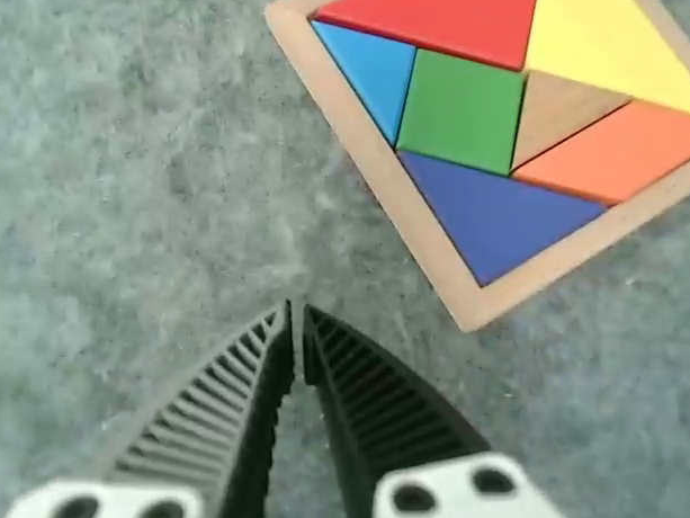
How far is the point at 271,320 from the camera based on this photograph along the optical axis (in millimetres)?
120

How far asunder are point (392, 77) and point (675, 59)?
3.88 inches

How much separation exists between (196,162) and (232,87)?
0.03m

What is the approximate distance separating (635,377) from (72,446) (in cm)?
16.5

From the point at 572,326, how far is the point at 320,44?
0.12m

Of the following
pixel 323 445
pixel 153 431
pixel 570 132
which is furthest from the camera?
pixel 570 132

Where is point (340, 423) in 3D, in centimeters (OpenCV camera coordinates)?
(-0.1, 3.0, 9.2)

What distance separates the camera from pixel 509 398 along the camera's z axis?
0.504 ft

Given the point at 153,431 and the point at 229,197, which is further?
the point at 229,197

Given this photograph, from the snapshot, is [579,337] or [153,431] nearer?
[153,431]

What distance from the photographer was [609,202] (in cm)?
16.5

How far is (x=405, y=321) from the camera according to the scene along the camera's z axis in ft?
0.51

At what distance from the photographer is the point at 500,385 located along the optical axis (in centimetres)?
15.4

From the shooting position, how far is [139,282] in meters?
0.15

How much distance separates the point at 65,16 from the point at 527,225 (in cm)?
15.9

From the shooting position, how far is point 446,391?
6.00 inches

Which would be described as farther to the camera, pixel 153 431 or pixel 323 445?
pixel 323 445

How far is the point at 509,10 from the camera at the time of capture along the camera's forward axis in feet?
0.56

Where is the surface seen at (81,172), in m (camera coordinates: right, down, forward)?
(-0.079, -0.026, 0.152)

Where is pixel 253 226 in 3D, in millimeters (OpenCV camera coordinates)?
(-28, -10, 154)

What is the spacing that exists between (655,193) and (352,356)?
0.12 meters

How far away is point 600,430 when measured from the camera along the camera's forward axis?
155mm

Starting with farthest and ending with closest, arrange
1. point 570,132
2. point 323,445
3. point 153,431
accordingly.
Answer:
point 570,132 > point 323,445 > point 153,431
